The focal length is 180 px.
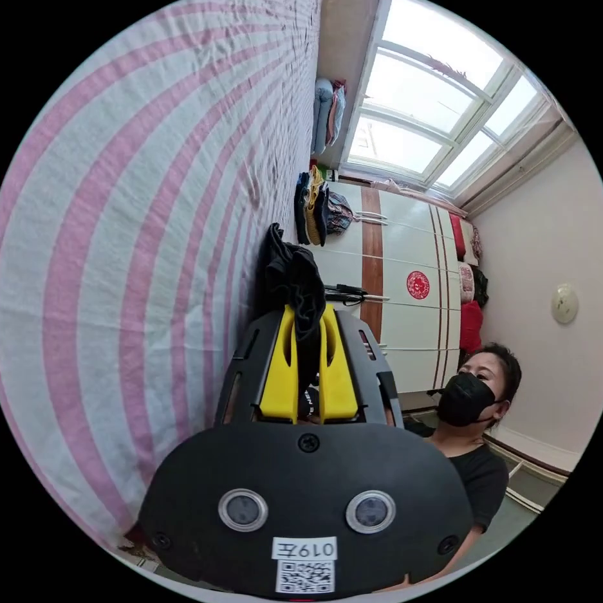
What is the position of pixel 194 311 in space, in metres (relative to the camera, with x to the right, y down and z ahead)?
(-0.075, 0.007, 0.114)

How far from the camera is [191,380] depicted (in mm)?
107

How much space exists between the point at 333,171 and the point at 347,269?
55.46 inches

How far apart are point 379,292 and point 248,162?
6.175 ft

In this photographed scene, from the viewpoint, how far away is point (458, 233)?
1913 mm

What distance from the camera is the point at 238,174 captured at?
0.500 feet

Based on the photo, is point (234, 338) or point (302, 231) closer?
point (234, 338)

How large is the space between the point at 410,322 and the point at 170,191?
215.7 centimetres

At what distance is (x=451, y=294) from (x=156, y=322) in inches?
102.87

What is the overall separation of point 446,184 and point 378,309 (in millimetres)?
2656

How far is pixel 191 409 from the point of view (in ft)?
0.338

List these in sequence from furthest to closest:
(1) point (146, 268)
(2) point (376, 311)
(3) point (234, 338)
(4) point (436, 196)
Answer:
(4) point (436, 196) > (2) point (376, 311) > (3) point (234, 338) > (1) point (146, 268)

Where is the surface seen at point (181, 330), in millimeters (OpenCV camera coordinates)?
(-75, 18, 98)

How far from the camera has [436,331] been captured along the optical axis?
1.765 metres

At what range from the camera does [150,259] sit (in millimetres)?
69

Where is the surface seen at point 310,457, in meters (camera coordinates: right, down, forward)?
(0.003, 0.046, 0.041)

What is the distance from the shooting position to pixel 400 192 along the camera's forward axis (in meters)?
2.071

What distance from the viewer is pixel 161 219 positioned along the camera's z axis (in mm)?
71

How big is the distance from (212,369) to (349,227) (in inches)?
81.65

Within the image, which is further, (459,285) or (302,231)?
(459,285)

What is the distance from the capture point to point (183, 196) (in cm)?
8.5

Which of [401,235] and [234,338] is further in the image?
[401,235]

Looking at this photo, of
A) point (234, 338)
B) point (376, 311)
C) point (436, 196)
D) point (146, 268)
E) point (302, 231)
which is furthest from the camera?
point (436, 196)
